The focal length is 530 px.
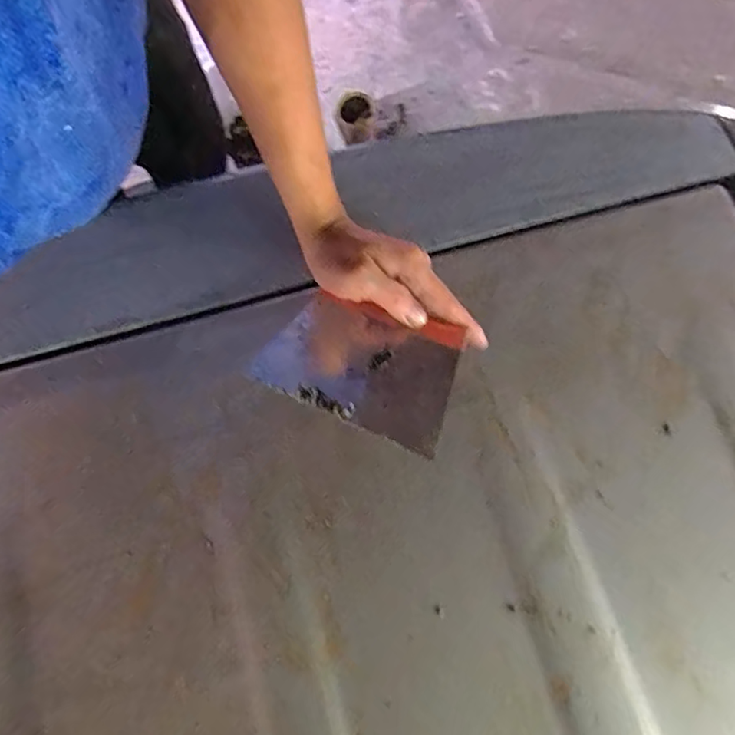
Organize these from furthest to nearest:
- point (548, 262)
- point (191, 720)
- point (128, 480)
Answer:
point (548, 262), point (128, 480), point (191, 720)

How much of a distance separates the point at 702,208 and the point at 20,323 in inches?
23.78

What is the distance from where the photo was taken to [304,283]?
0.450 meters

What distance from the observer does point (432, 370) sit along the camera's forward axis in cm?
37.0

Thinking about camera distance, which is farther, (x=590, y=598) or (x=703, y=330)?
(x=703, y=330)

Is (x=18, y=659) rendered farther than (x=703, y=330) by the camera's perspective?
No

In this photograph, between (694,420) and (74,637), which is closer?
(74,637)

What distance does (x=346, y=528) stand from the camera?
0.391 meters

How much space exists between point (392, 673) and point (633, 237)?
1.320 ft

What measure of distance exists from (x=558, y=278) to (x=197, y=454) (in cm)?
32.6

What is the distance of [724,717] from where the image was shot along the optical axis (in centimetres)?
36.3

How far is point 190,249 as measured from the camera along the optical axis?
1.486ft

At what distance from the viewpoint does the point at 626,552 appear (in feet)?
1.289

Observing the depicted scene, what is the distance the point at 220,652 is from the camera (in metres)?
0.365

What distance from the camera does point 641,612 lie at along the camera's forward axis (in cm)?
38.1

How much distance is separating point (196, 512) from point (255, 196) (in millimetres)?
265

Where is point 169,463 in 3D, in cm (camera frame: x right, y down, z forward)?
(-15.1, 7.3, 40.5)

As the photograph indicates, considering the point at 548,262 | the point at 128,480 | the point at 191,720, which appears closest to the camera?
the point at 191,720

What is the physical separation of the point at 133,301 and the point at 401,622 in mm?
326

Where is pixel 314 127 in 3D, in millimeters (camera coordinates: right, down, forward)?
(-37, -168, 373)

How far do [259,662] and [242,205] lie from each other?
1.165ft

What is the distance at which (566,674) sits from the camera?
0.367 meters

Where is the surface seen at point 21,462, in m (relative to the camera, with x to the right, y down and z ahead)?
(-0.268, 0.073, 0.412)
